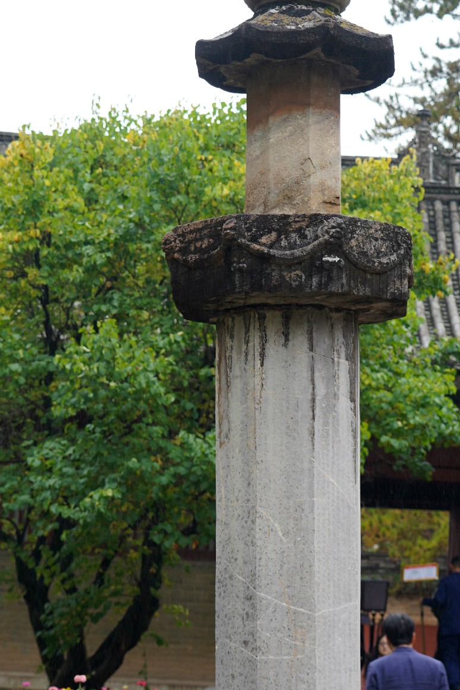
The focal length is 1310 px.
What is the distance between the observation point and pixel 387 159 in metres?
12.1

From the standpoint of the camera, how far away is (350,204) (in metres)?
11.5

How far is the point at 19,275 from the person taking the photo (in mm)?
10944

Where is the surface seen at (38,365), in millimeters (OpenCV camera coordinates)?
(-1540, 163, 10550)

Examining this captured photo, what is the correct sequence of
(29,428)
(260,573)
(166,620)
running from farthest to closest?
(166,620), (29,428), (260,573)

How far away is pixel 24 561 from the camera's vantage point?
11625mm

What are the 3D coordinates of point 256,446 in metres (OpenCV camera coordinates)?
(0.09, 0.35, 4.52)

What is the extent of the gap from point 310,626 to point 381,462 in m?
10.1

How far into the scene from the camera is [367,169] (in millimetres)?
11663

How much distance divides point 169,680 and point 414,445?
371cm

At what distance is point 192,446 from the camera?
397 inches

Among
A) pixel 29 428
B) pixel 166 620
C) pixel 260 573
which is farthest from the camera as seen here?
pixel 166 620

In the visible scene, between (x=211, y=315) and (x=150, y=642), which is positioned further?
(x=150, y=642)

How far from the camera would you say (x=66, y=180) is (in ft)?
35.1

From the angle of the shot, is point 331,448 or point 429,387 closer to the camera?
point 331,448

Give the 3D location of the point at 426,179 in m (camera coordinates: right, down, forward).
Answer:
(2.67, -2.25, 17.72)

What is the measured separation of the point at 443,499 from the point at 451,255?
15.5 feet

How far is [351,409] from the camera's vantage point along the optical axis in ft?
15.2

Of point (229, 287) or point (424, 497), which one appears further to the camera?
point (424, 497)

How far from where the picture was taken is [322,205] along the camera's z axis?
187 inches

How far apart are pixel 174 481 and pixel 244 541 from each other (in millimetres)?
5949

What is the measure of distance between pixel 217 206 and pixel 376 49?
5.64 m

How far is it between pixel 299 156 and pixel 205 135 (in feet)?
20.6
